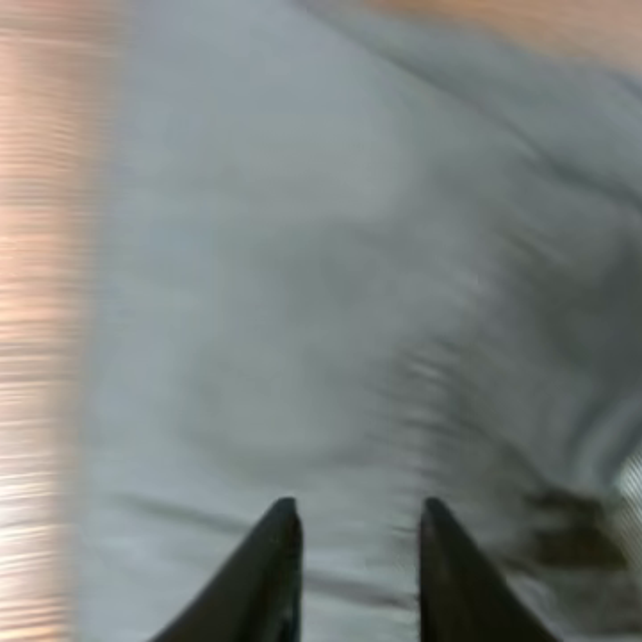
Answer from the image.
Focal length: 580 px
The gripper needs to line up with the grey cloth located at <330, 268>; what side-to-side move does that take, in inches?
Roughly 0.5 in to the left for the grey cloth located at <330, 268>.
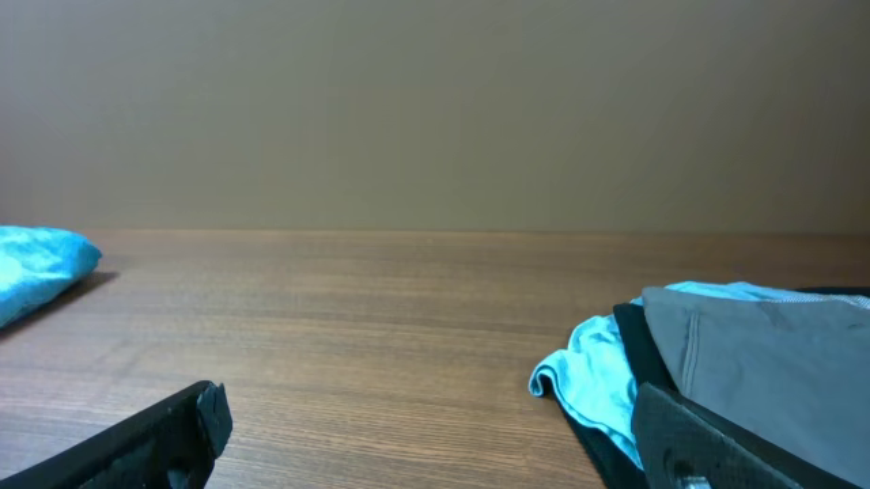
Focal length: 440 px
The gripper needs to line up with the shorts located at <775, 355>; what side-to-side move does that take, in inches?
Roughly 10.1 in to the right for the shorts located at <775, 355>.
